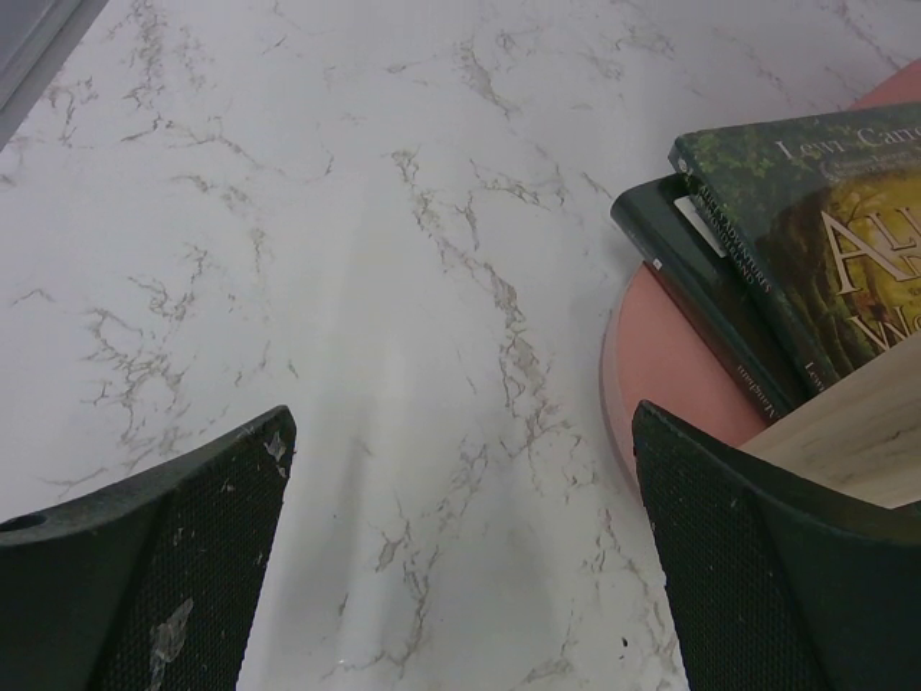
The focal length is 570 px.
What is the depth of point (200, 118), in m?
0.297
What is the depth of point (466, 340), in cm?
24.7
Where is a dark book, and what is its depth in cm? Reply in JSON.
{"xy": [654, 212], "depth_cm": 22.8}
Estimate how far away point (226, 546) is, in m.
0.109
